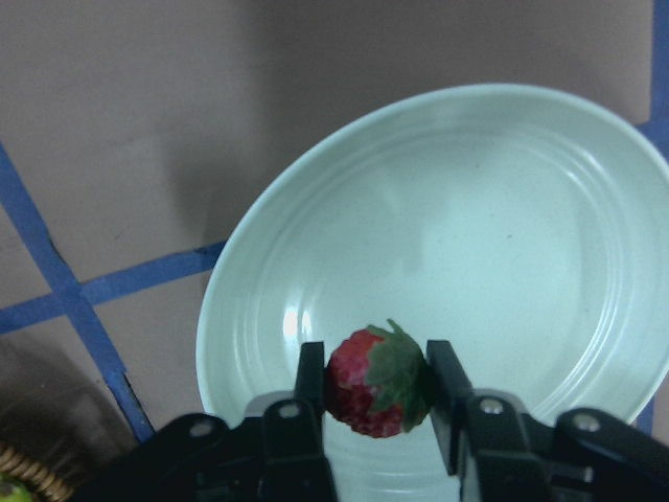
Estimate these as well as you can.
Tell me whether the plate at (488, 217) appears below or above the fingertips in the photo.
above
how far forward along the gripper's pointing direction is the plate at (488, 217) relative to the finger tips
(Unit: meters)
~0.041 meters
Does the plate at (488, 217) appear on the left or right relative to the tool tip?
right
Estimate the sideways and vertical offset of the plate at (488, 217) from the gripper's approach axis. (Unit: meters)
0.044 meters to the right and 0.044 meters up
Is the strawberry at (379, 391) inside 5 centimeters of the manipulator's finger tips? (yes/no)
yes
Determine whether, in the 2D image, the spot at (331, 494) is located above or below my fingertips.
below
